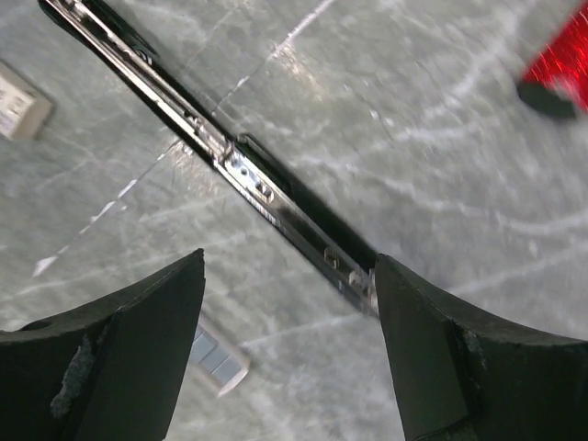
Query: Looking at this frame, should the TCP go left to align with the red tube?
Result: no
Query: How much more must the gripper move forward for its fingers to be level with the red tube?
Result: 3.4 inches in the pointing direction.
